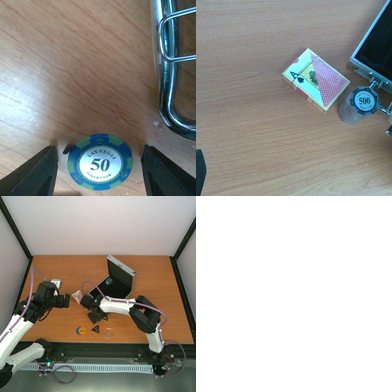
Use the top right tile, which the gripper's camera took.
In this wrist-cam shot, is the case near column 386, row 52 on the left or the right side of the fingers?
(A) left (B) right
(B)
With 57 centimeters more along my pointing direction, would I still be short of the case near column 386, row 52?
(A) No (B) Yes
(A)
